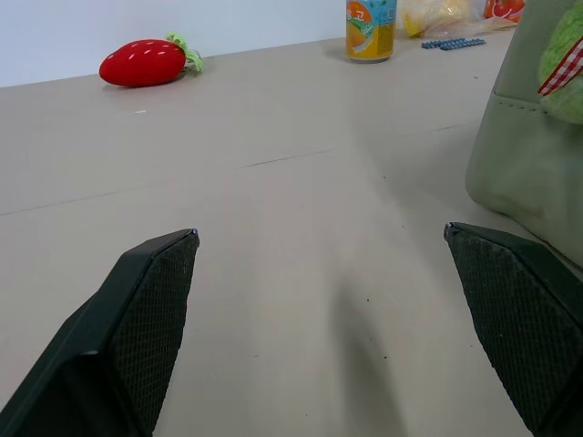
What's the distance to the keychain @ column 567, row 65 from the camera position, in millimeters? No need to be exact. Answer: 138 millimetres from the camera.
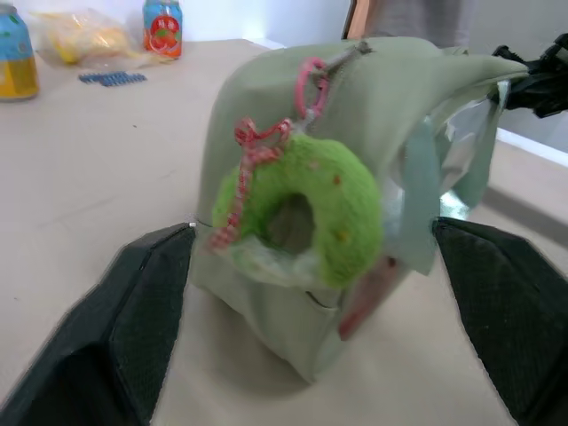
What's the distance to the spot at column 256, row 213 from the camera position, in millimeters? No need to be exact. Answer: 121 millimetres from the camera.
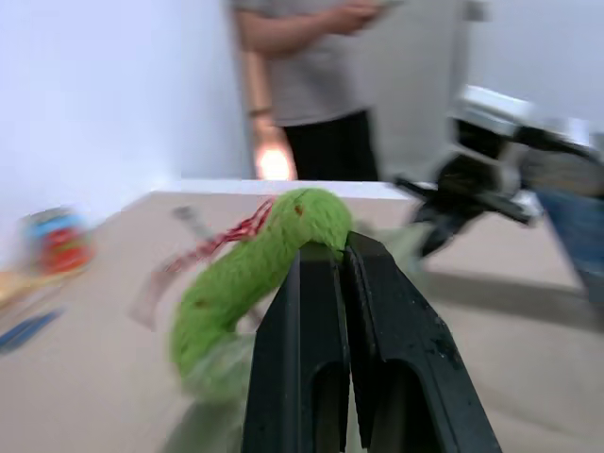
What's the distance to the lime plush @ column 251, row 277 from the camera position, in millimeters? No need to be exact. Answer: 118 millimetres from the camera.
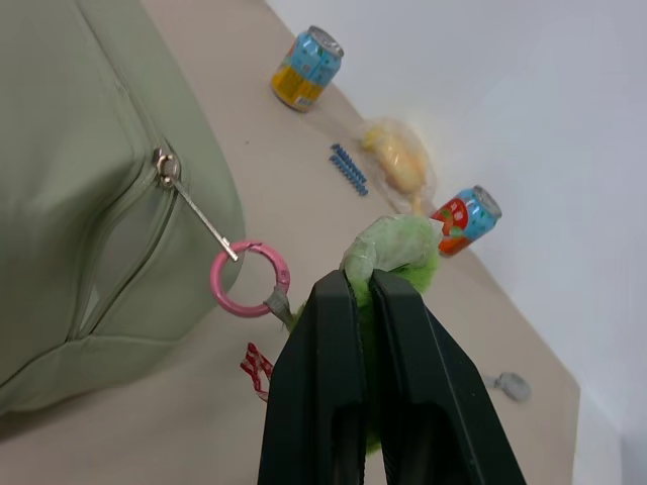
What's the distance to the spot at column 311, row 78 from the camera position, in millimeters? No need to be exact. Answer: 494 millimetres from the camera.
